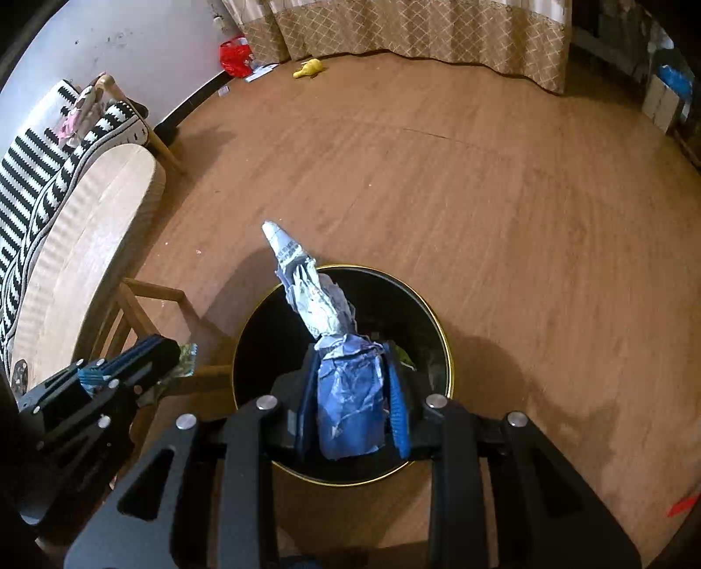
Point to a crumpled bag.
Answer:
(333, 346)

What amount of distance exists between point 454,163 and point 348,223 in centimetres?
35.6

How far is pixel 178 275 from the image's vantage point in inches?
28.34

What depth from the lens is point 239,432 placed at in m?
0.06

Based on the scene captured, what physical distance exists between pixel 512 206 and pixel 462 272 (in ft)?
0.82

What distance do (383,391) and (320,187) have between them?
706mm

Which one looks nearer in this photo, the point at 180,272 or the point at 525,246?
the point at 525,246

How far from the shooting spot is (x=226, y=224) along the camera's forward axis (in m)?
0.75

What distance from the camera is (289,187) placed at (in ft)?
2.45

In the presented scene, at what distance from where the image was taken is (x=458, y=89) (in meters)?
0.83

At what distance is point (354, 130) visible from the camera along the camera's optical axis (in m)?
0.80

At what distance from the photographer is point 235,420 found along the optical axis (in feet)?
0.22

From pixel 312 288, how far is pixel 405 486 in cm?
48.6

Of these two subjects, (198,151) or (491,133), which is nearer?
(491,133)

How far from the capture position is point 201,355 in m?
0.60

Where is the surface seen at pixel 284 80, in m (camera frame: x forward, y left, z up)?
(1.155, 0.381, 1.171)

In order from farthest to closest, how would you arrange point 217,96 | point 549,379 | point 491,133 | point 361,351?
point 217,96 → point 491,133 → point 549,379 → point 361,351

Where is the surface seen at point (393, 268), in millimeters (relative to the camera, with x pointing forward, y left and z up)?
(580, -91, 40)
